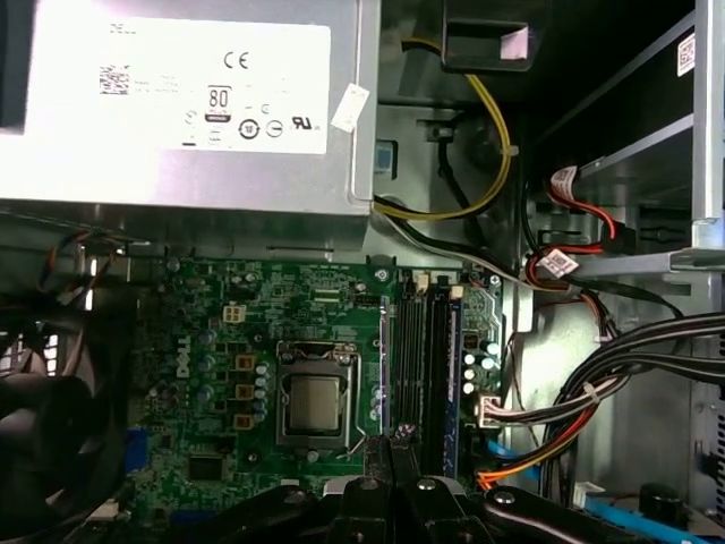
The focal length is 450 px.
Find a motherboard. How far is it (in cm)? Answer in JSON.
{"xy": [270, 363], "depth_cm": 28.4}
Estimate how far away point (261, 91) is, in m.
0.145
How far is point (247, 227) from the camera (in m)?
0.194
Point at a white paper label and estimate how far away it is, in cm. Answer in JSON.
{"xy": [212, 85], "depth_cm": 14.5}
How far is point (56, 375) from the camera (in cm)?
18.6
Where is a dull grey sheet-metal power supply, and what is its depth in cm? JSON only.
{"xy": [222, 113], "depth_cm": 14.5}
